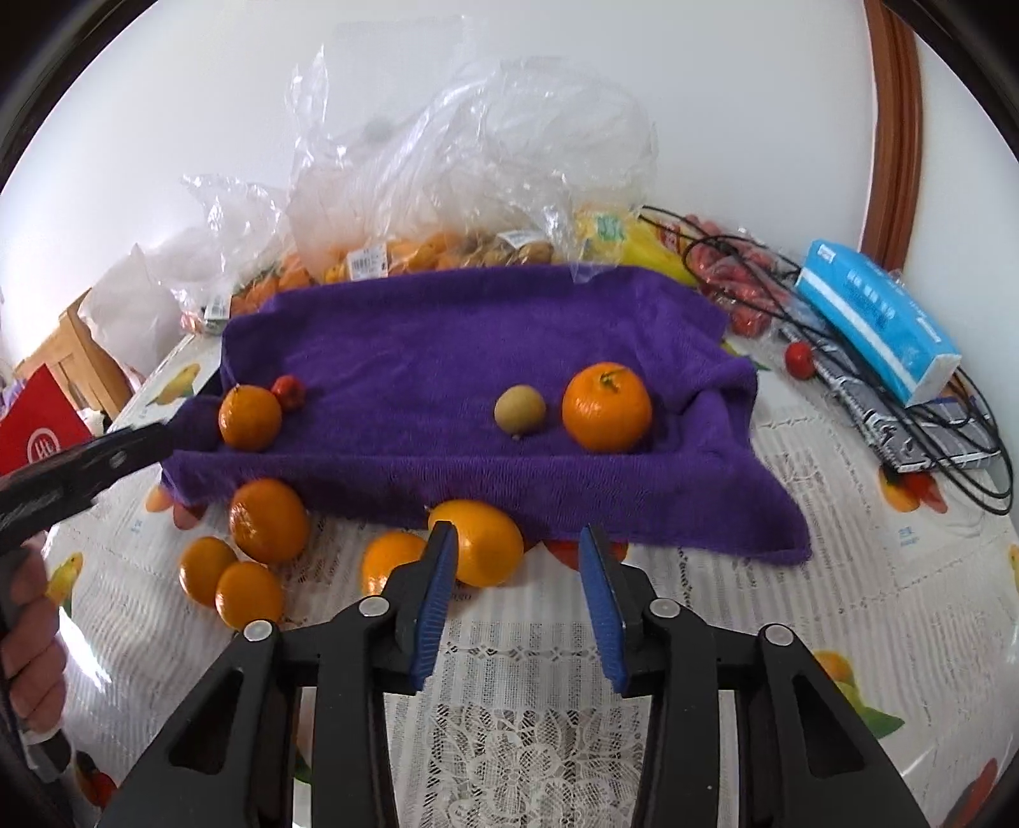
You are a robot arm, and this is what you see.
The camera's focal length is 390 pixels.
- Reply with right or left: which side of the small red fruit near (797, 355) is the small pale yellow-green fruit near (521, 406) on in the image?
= left
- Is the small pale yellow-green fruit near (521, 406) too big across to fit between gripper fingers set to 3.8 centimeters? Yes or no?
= No
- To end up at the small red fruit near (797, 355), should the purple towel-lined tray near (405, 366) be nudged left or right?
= right
